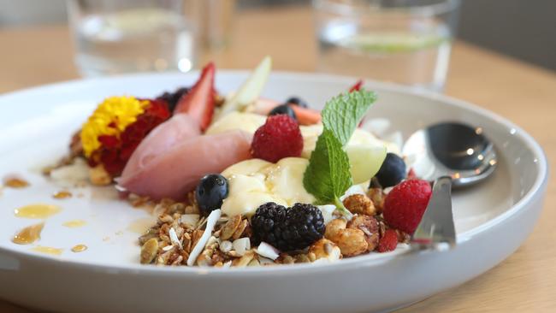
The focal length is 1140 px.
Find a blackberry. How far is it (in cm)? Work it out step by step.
Location: (287, 226)
Opposite edges: (251, 225), (323, 226)
Apparent size = √((323 − 251)² + (226 − 225)²) = 72 px
True size ≈ 2.6 cm
Distance = focal length × true size ÷ apparent size = 1140 × 2.6 ÷ 72 = 41.2 cm
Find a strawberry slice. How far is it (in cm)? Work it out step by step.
Location: (200, 98)
Opposite edges: (194, 118), (211, 62)
Apparent size = √((211 − 194)² + (118 − 62)²) = 59 px
True size ≈ 2.6 cm
Distance = focal length × true size ÷ apparent size = 1140 × 2.6 ÷ 59 = 50.2 cm
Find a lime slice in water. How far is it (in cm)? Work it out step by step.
Location: (393, 42)
Opposite edges: (341, 44), (448, 38)
Apparent size = √((448 − 341)² + (44 − 38)²) = 107 px
True size ≈ 6.2 cm
Distance = focal length × true size ÷ apparent size = 1140 × 6.2 ÷ 107 = 66.1 cm
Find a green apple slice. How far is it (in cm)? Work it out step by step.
Location: (249, 87)
Opposite edges: (222, 115), (271, 58)
Apparent size = √((271 − 222)² + (115 − 58)²) = 75 px
True size ≈ 3.3 cm
Distance = focal length × true size ÷ apparent size = 1140 × 3.3 ÷ 75 = 50.2 cm
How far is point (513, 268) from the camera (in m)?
0.421
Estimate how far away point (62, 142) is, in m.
0.526
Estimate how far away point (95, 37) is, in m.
0.660
